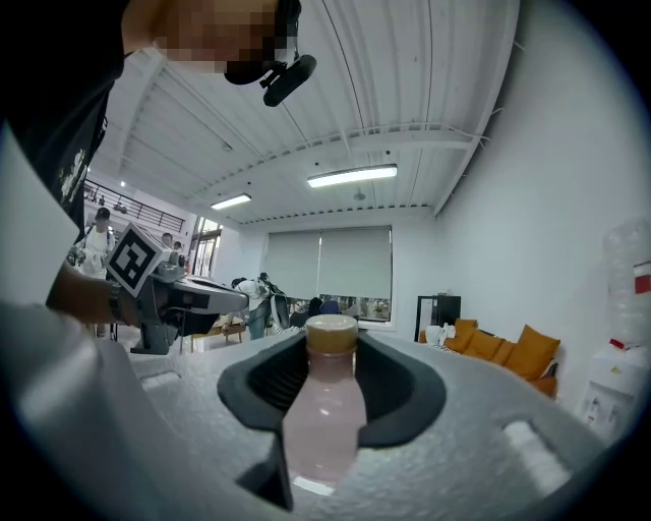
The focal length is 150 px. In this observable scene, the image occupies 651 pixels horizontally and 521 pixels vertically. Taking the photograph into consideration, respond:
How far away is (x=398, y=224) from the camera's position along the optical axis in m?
3.321

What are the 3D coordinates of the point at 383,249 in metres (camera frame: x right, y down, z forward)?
(1.307, -0.157, 3.508)

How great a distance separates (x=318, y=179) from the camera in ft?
6.510

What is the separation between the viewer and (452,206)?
7.631 feet

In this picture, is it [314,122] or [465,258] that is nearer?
[314,122]

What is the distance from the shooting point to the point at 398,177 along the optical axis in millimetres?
2314

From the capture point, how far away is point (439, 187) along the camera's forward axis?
2.342 m

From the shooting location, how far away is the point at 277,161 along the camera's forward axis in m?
2.022

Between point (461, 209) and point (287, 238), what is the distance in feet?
13.804

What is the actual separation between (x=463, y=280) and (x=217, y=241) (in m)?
8.069

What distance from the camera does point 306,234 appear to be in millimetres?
4261

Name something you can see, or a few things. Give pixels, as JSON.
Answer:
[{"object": "bottle", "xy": [326, 407]}]

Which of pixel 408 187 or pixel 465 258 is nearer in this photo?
pixel 465 258

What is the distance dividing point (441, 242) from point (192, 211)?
6.392 metres

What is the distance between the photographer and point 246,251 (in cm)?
466.8

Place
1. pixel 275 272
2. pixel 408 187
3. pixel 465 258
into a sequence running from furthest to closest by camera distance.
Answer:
1. pixel 275 272
2. pixel 408 187
3. pixel 465 258

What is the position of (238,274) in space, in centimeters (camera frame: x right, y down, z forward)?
(-298.0, 58.8, 461.8)

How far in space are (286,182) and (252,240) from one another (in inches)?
107.12
